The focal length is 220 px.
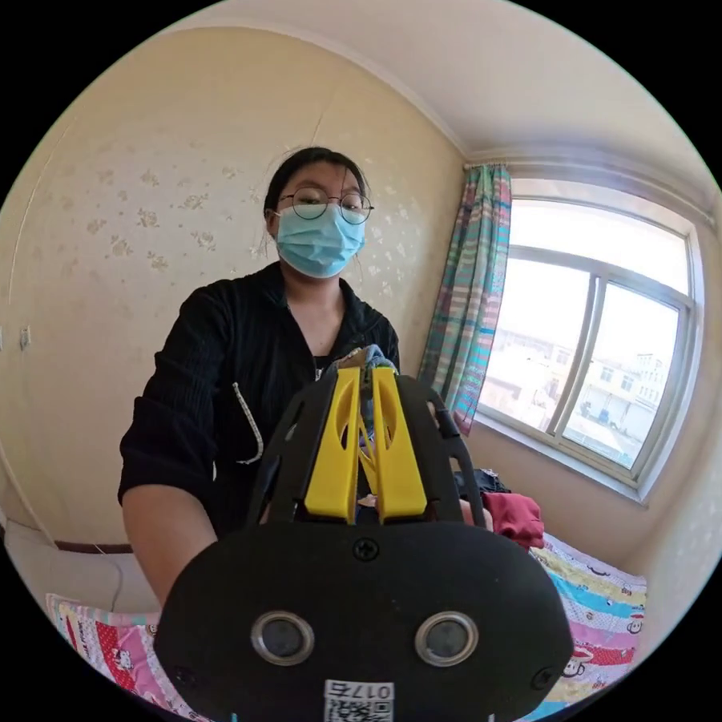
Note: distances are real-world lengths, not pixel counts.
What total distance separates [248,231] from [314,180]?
2.679 feet

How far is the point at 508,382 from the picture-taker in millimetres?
1456

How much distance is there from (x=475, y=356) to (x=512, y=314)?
1.687 feet

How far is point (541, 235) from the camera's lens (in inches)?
51.45

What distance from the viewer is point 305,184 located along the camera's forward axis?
0.948 ft

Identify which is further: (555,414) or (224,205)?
(555,414)

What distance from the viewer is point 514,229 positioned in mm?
1484

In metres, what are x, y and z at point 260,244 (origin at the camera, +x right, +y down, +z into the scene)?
(-0.483, -0.564, 0.932)

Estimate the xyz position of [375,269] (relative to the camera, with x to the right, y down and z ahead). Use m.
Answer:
(0.088, -0.564, 1.317)

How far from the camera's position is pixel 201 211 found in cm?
72.0

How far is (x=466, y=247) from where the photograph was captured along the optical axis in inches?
57.45

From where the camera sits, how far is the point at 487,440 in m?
1.403

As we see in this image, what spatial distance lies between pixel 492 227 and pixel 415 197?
60.3 cm

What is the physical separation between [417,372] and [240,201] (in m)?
1.611

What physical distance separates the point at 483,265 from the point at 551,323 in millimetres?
652

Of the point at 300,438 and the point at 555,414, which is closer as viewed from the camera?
the point at 300,438

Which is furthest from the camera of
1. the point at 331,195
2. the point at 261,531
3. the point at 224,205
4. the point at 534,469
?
the point at 534,469

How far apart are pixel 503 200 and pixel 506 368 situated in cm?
129.6

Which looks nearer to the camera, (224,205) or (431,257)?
(224,205)

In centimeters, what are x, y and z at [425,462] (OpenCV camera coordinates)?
(2.2, 3.4, 6.8)

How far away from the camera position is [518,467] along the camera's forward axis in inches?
46.80

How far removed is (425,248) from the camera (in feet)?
4.946

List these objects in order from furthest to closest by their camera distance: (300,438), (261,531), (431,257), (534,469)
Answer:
(431,257), (534,469), (300,438), (261,531)
